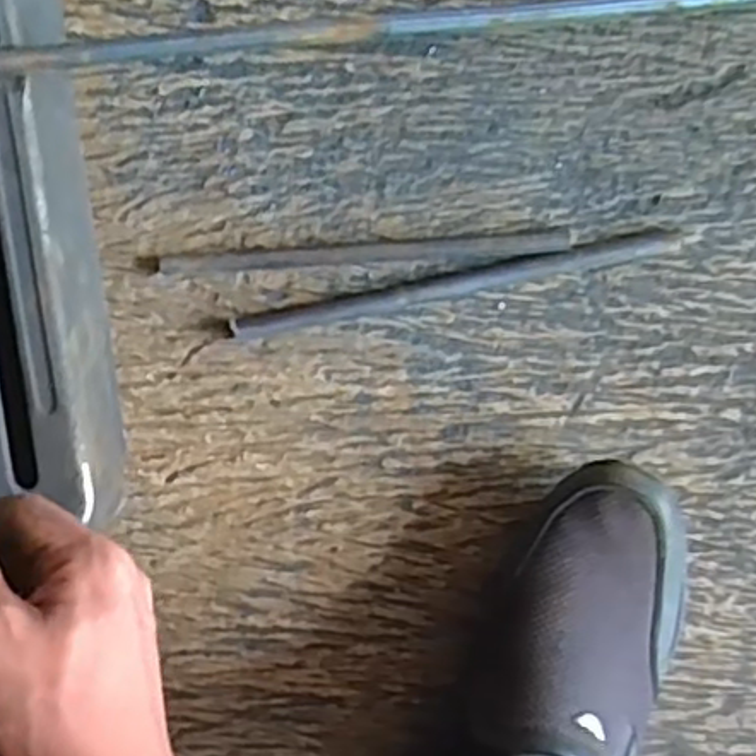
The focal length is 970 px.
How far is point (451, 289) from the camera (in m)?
0.535
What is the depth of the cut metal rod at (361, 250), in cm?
53.5
